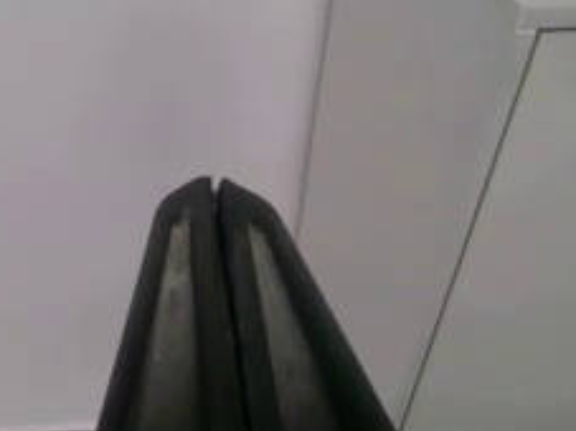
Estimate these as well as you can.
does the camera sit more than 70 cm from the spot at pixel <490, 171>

No.

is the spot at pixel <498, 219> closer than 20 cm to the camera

No.

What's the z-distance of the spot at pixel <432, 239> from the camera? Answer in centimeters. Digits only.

42.0

